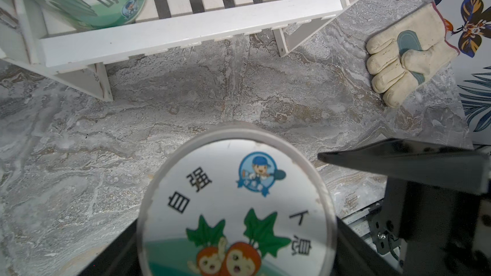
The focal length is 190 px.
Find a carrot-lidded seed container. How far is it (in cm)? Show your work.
Position in the image: (237, 223)
Opposite edges: (139, 212), (334, 212)
Size in the image = 334 - 139 = 195 px
True size ≈ 7.9 cm
Depth = focal length × true size / size in the image = 190 × 7.9 / 195 = 7.7 cm
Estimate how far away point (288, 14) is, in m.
0.190
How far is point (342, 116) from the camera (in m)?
0.368
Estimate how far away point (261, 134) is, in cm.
8.3
